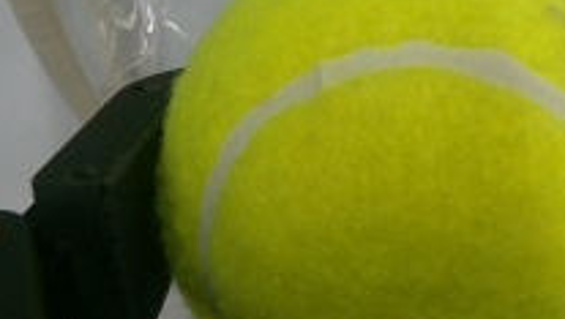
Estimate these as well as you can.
1. depth from camera for the surface at <348, 252>
around 6.3 centimeters
2. depth from camera for the surface at <69, 222>
around 7.6 centimeters
3. depth from camera for the surface at <197, 205>
around 7.4 centimeters
4. depth from camera for the surface at <132, 44>
around 28.9 centimeters
